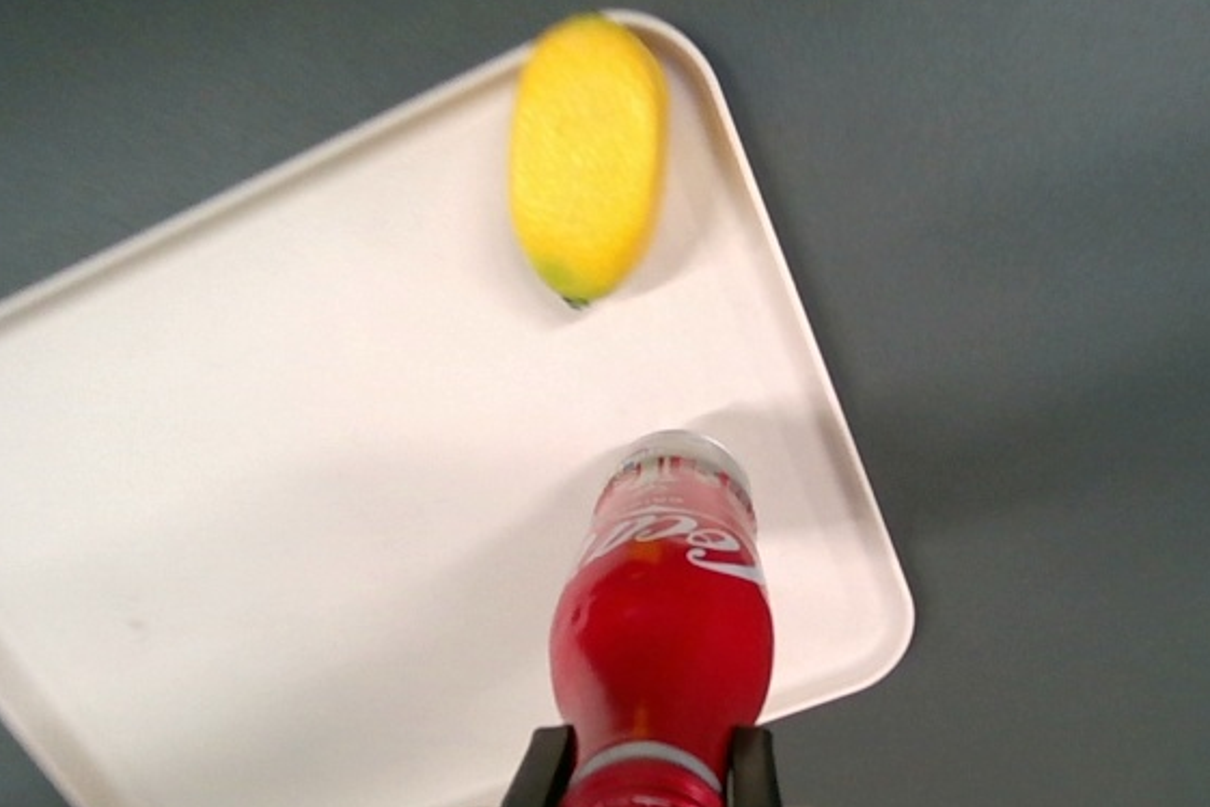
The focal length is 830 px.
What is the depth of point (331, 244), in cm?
28.7
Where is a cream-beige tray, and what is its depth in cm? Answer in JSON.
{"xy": [277, 510], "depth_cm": 31.9}
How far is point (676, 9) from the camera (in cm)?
26.4
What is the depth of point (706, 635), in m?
0.179
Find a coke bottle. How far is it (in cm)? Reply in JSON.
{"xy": [658, 631], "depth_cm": 17.6}
